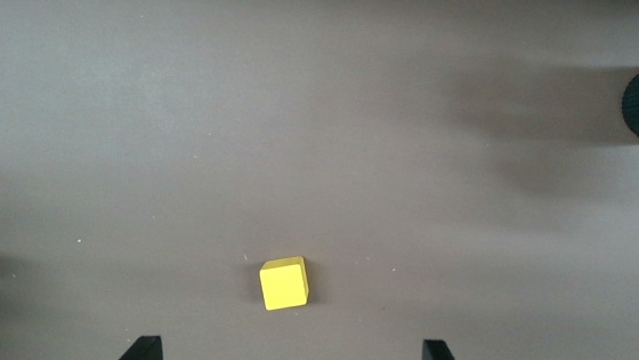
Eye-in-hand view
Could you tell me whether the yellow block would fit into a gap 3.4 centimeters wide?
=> no
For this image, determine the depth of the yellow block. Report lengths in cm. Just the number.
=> 51.7
